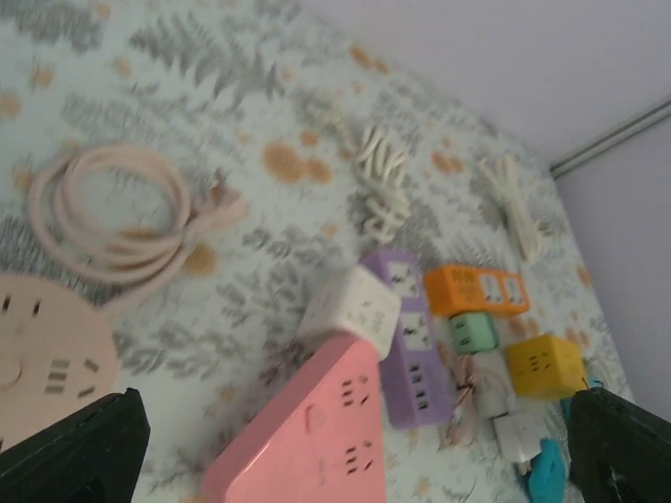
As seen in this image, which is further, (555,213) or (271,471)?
(555,213)

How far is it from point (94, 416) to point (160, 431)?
21.8 cm

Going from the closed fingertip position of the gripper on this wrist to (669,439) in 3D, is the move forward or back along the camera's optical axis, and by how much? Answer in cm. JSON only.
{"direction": "back", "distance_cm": 3.0}

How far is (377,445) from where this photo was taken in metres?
0.304

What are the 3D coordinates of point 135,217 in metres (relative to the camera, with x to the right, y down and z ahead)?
(-0.140, -0.024, 0.320)

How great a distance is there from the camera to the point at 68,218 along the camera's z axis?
0.949 feet

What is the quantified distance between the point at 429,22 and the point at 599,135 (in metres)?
0.470

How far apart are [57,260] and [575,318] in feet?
2.272

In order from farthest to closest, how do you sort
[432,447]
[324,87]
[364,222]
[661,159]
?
[661,159] > [324,87] > [364,222] > [432,447]

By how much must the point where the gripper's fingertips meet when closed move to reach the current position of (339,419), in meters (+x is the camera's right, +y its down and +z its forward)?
(-0.002, 0.072, 0.191)

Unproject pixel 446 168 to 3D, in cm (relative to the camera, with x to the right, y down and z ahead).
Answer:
(15.6, -11.7, 63.4)

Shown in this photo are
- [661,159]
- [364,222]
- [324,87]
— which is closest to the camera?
[364,222]

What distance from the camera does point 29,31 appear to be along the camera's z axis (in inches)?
12.90

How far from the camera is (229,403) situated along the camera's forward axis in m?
0.307

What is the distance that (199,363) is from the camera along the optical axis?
30.5 cm

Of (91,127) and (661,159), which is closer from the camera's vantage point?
(91,127)

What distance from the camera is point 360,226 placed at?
465mm

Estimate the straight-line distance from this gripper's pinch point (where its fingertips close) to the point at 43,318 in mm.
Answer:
208

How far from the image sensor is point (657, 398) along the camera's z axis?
713mm

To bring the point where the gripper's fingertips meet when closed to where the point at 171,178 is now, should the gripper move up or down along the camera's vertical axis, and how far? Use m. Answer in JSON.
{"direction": "up", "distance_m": 0.089}

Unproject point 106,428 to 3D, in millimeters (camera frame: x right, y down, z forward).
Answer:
(-41, 32, 82)

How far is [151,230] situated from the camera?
1.062 feet

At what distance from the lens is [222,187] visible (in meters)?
0.344

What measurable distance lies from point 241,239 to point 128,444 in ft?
0.933

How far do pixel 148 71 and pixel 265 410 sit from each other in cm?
28.9

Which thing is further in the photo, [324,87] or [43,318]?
[324,87]

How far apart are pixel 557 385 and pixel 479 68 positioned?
476mm
